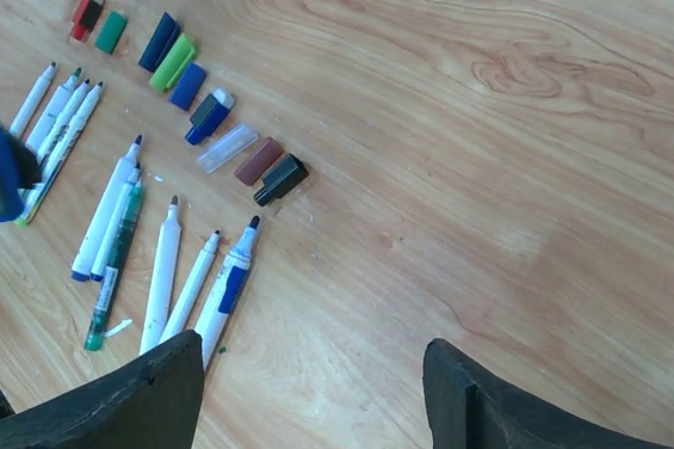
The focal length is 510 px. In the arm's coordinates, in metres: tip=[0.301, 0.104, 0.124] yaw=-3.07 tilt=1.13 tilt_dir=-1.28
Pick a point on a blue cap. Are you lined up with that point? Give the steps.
Blue cap: pixel (187, 86)
Where the gripper would land if lowered vertically: (420, 362)
Error right in the image ≈ -0.148 m
Error up in the image ≈ 0.186 m
Image right, in the arm's axes = (cos(yaw), sin(yaw)) = (cos(-3.07), sin(-3.07)) = (-0.997, -0.072)
Image up, in the arm's axes = (-sin(yaw), cos(yaw)) = (0.072, -0.997)
Move = error right × image right + error up × image up = -0.148 × (-0.997, -0.072) + 0.186 × (0.072, -0.997) = (0.161, -0.175) m
Target = tip + move = (0.301, 0.104) + (0.161, -0.175) = (0.462, -0.071) m
Distance to move = √(0.161² + (-0.175)²) = 0.238 m
Lined up (within 0.02 m)? 0.238 ≥ 0.02, so no
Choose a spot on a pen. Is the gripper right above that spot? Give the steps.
Pen: pixel (124, 233)
Where the gripper would land if lowered vertically: (420, 362)
Error right in the image ≈ -0.202 m
Error up in the image ≈ 0.094 m
Image right, in the arm's axes = (cos(yaw), sin(yaw)) = (cos(-3.07), sin(-3.07)) = (-0.997, -0.072)
Image up, in the arm's axes = (-sin(yaw), cos(yaw)) = (0.072, -0.997)
Move = error right × image right + error up × image up = -0.202 × (-0.997, -0.072) + 0.094 × (0.072, -0.997) = (0.208, -0.079) m
Target = tip + move = (0.301, 0.104) + (0.208, -0.079) = (0.509, 0.025) m
Distance to move = √(0.208² + (-0.079)²) = 0.222 m
Lined up (within 0.02 m)? 0.222 ≥ 0.02, so no
